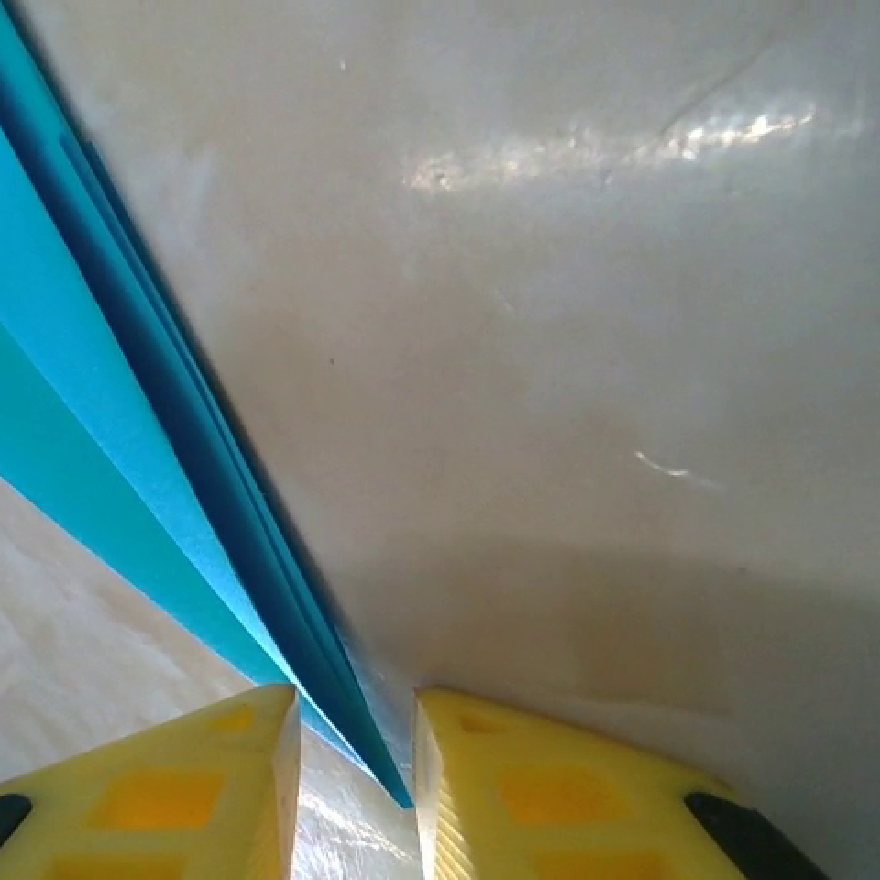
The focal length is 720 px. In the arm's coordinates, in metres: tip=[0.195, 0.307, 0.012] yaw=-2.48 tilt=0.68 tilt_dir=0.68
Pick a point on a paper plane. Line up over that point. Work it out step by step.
Paper plane: at (43, 406)
Where the gripper would land: (374, 705)
Offset right in the image: about -0.071 m
Offset up in the image: about 0.025 m
Image right, in the arm's axes = (cos(yaw), sin(yaw)) = (cos(-2.48), sin(-2.48)) = (-0.789, -0.614)
Image up, in the arm's axes = (-sin(yaw), cos(yaw)) = (0.614, -0.789)
Move = offset right * image right + offset up * image up = -0.071 * (-0.789, -0.614) + 0.025 * (0.614, -0.789) = (0.071, 0.024) m
Goal = tip + move = (0.195, 0.307) + (0.071, 0.024) = (0.266, 0.331) m
Length of the move = sqrt(0.071^2 + 0.024^2) = 0.075 m
Lined up to begin with (within 0.02 m)? 0.075 >= 0.02, so no
